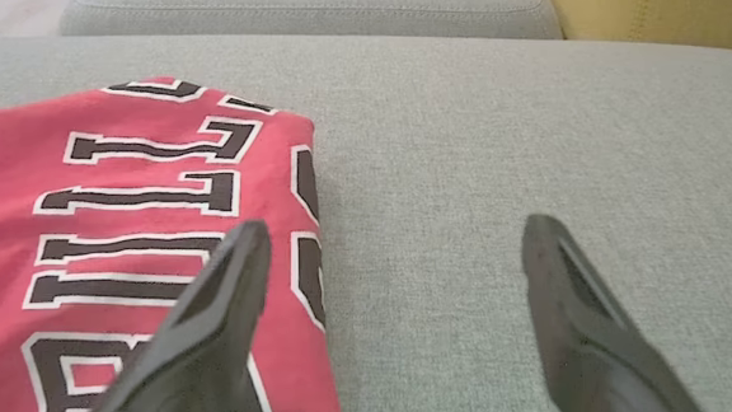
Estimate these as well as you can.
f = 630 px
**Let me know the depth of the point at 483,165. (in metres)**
about 0.298m

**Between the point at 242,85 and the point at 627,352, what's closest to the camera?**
the point at 627,352

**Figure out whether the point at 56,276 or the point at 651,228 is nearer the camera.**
the point at 56,276

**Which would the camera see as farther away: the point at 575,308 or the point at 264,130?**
the point at 264,130

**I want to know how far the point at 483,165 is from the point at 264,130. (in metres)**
about 0.110m

